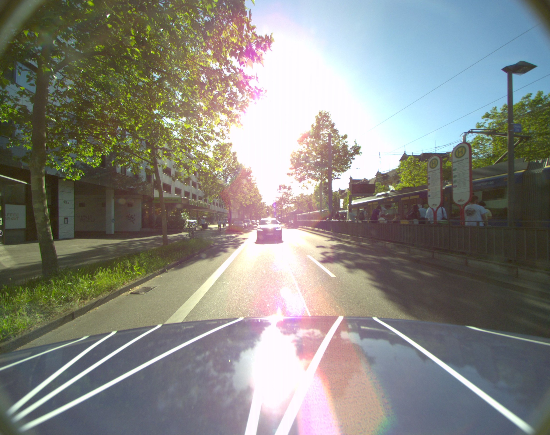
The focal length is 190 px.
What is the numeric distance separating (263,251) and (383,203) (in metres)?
10.5

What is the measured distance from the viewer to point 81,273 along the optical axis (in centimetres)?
509

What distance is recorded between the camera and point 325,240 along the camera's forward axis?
47.4ft

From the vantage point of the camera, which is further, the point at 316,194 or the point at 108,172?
the point at 316,194

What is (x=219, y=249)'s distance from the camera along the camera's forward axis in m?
11.2

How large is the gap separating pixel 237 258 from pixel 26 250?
35.7 ft

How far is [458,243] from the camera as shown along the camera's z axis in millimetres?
5447

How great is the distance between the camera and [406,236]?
7372 mm

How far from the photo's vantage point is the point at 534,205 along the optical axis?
650cm

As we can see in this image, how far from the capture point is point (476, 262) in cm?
515

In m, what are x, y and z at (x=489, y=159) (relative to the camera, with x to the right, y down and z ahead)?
(23.66, -6.68, 21.44)

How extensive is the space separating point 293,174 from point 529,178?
16.3m

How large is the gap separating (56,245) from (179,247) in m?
8.83

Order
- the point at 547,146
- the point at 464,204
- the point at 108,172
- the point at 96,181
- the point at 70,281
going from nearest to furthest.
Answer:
the point at 70,281 < the point at 464,204 < the point at 96,181 < the point at 108,172 < the point at 547,146

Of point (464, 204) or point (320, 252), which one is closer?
point (464, 204)

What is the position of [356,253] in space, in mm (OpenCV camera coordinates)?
(3716, 1538, 8911)

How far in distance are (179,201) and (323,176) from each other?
54.6 ft

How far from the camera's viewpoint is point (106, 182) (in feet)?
52.4

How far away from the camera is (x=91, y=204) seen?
21.8 meters

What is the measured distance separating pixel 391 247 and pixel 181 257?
861cm

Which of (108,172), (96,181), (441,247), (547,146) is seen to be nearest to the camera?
(441,247)

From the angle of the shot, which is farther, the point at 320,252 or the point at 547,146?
the point at 547,146

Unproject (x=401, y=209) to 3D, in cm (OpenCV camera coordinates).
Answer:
(852, -68, 1307)
